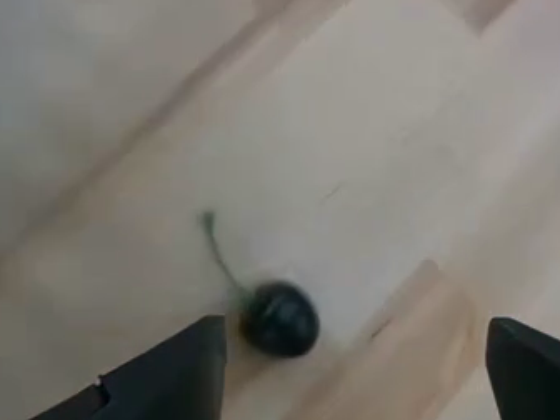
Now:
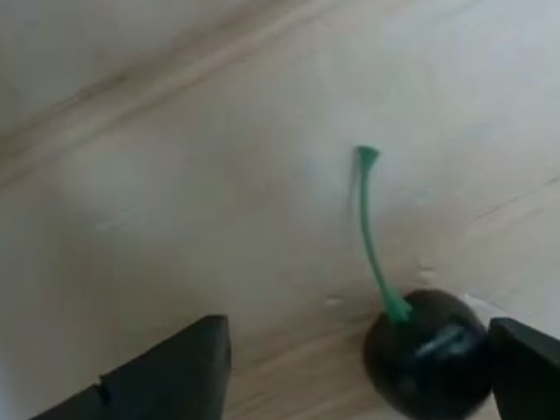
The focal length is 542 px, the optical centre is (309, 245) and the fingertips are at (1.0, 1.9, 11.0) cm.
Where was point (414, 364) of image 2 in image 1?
[263, 322]
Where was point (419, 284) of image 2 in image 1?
[264, 281]
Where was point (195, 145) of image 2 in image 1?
[104, 235]
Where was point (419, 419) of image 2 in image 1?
[278, 354]
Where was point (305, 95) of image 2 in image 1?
[161, 188]
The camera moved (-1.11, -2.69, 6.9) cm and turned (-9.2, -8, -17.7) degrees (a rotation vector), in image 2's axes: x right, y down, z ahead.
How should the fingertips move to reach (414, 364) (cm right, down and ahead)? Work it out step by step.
Match in image 1: (263, 322)
Lens distortion: small
With the camera's turn undone = (263, 322) rotated by (9.2, 8, 17.7) degrees = (330, 230)
Disparity in y = 230 − 364 = -134 px
Pixels from centre = 230 − 245 = -15 px
Depth = (focal length × move down − pixels from centre × move ahead) / disparity = (542 × (-2.69) − (-15) × 6.9) / (-134) = (-1457.98 − (-103.5)) / (-134) = -1354.48 / (-134) = 10.1 cm
Right of the camera = (x − centre x) × depth / focal length = (414 − 309) × 10.1 / 542 = 2.0 cm
Down from the camera = (y − centre y) × depth / focal length = (364 − 245) × 10.1 / 542 = 2.2 cm
From the fingertips = (right, down, depth) − fingertips = (2.0, 2.2, 10.1) − (1.0, 1.9, 11.0) = (1.0, 0.3, -0.9) cm
If I closed now, would that point be between the fingertips? yes
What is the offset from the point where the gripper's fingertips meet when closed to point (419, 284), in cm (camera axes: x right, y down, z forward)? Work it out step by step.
Match in image 1: (264, 281)
Lens distortion: small
With the camera's turn undone = (264, 281) rotated by (9.2, 8, 17.7) degrees = (343, 191)
Disparity in y = 191 − 284 = -93 px
Pixels from centre = 191 − 245 = -54 px
Depth = (focal length × move down − pixels from centre × move ahead) / disparity = (542 × (-2.69) − (-54) × 6.9) / (-93) = (-1457.98 − (-372.6)) / (-93) = -1085.38 / (-93) = 11.7 cm
Right of the camera = (x − centre x) × depth / focal length = (419 − 309) × 11.7 / 542 = 2.4 cm
Down from the camera = (y − centre y) × depth / focal length = (284 − 245) × 11.7 / 542 = 0.8 cm
From the fingertips = (right, down, depth) − fingertips = (2.4, 0.8, 11.7) − (1.0, 1.9, 11.0) = (1.4, -1.1, 0.7) cm
If I closed now, would that point be between the fingertips? maybe
